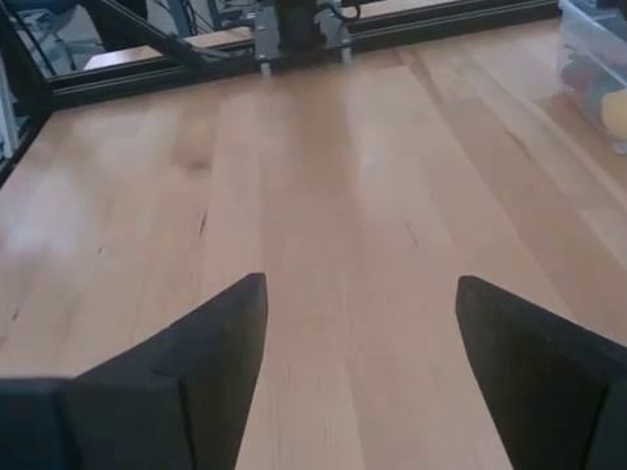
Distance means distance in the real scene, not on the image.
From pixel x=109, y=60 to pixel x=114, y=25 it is 7 inches.
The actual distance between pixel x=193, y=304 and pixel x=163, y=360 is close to 10 inches.
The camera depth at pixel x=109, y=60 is 26 inches.
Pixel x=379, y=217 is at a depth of 13 inches.
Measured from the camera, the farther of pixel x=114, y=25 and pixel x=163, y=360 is pixel x=114, y=25.
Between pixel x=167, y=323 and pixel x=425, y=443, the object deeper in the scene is pixel x=167, y=323.
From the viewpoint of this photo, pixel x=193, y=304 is 12 inches away.
